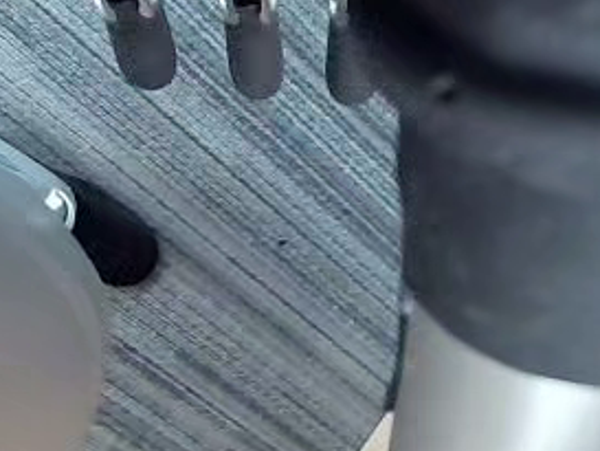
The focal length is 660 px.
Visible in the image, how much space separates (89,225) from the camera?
56.6 cm

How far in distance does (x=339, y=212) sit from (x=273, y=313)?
0.385 feet

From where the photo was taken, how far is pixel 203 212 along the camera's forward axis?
61.0 centimetres

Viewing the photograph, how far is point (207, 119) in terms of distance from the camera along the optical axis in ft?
1.989

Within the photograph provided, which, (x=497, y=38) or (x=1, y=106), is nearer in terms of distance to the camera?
(x=497, y=38)

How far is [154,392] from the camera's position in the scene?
0.607 meters

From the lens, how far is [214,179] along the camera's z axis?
2.006 ft

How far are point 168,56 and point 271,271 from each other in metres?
0.461

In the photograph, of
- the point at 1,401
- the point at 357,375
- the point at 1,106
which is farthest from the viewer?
the point at 357,375

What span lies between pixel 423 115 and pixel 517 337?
0.022m

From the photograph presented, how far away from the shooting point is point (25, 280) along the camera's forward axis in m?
0.107

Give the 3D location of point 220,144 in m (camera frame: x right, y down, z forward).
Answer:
(-0.071, -0.075, 0.612)

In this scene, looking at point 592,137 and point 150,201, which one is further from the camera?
point 150,201

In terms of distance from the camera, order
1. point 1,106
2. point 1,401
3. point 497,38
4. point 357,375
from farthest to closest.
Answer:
point 357,375 → point 1,106 → point 1,401 → point 497,38

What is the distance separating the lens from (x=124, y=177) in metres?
0.586

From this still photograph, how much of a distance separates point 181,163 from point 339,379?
0.263 metres

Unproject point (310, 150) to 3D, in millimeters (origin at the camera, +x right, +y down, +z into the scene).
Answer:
(12, -73, 641)

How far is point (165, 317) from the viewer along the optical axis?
606 mm

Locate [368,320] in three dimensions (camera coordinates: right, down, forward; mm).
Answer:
(70, 95, 673)

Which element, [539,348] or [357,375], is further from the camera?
[357,375]

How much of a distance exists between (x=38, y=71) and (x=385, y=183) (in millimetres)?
334

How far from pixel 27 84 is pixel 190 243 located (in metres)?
0.188

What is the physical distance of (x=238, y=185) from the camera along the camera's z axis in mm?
619
